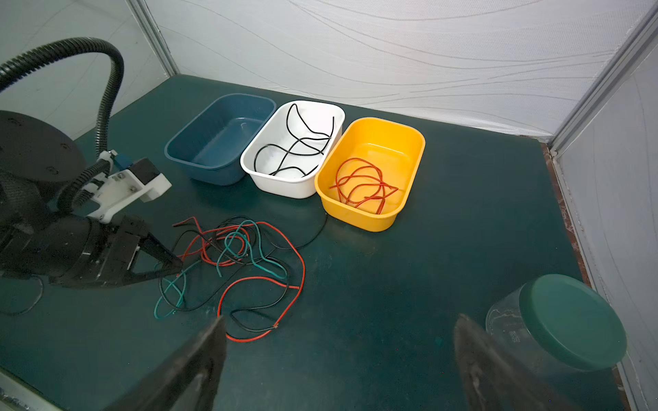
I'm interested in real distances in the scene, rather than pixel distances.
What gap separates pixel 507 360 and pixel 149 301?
0.454 meters

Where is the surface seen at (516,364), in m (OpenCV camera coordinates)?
(0.053, 0.047, 0.070)

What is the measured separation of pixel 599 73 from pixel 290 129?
66.9cm

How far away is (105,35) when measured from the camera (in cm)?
63.5

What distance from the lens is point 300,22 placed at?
1.920 feet

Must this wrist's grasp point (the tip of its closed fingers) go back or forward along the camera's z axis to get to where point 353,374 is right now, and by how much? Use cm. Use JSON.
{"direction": "forward", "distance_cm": 20.0}

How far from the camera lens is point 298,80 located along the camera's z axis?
0.701 m

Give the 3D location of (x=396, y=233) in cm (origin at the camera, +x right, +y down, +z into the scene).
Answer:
(10.1, 5.9, 41.7)

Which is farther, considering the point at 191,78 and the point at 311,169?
the point at 191,78

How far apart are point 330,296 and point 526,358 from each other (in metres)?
0.243

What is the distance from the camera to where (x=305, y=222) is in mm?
435

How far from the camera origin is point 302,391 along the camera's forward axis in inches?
11.21

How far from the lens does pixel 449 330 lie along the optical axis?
12.70 inches

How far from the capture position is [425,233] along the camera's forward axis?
1.363ft

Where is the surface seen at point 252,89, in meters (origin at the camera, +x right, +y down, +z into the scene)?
(-0.287, -0.335, 0.756)

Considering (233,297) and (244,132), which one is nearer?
(233,297)

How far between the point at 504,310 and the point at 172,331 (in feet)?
1.458

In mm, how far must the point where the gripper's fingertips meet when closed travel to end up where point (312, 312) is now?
271

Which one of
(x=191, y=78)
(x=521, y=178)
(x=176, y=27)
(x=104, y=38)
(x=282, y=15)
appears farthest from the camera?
(x=191, y=78)

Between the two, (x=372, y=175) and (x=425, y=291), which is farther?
(x=372, y=175)

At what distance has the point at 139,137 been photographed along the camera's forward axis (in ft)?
1.959

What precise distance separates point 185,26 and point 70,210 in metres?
0.719

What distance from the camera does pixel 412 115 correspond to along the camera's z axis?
2.185 feet

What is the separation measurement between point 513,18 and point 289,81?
1.835ft

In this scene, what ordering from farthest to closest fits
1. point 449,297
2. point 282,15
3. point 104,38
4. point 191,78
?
1. point 191,78
2. point 104,38
3. point 282,15
4. point 449,297

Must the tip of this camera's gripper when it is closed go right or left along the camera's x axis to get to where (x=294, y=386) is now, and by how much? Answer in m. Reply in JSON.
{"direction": "left", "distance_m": 0.056}

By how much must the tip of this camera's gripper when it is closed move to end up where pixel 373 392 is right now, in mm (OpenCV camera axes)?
(41, 172, 189)
